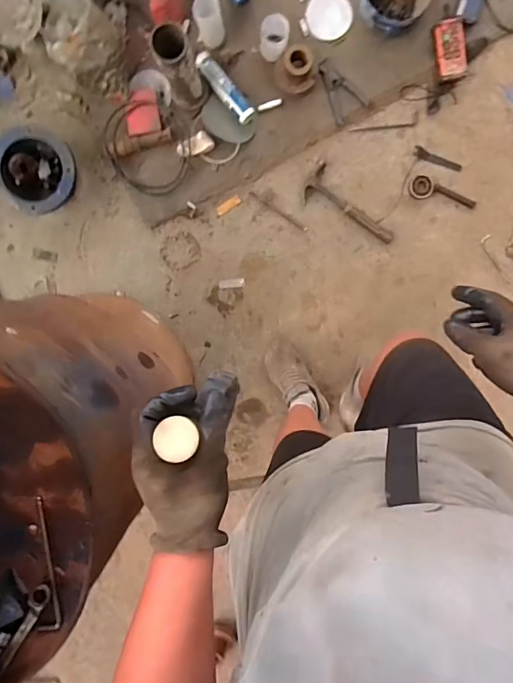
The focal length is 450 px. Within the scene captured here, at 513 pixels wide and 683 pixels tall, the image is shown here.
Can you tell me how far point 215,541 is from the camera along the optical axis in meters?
0.419

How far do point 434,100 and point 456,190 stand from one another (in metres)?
0.275

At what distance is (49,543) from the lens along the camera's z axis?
610mm

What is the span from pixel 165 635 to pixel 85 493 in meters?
0.249

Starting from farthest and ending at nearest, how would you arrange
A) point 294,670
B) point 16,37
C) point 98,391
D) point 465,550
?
1. point 16,37
2. point 98,391
3. point 465,550
4. point 294,670

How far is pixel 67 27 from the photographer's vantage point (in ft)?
4.044

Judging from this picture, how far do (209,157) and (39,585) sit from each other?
45.26 inches

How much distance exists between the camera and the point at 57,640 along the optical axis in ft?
2.002

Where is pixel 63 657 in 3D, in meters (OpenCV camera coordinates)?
(-0.710, 1.166, 1.664)

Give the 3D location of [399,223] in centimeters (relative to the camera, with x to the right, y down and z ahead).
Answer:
(44.2, -36.6, 139.3)

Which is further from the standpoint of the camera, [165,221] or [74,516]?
[165,221]

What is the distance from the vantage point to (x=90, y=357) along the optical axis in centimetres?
79.2

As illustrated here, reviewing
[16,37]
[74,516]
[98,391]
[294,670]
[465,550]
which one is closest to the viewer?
[294,670]

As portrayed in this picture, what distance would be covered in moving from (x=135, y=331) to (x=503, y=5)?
1.436m

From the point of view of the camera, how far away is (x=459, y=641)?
0.813 ft

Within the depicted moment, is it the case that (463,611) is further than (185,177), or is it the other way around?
(185,177)

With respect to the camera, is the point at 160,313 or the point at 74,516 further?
the point at 160,313

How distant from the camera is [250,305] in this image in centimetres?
141.1

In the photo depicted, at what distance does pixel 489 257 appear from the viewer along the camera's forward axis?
4.612ft

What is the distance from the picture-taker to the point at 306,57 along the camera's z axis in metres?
1.250

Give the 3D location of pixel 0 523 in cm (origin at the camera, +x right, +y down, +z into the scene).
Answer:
(-35.4, 25.1, 62.4)

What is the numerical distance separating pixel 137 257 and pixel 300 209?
51.9cm

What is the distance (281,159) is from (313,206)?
0.545 feet
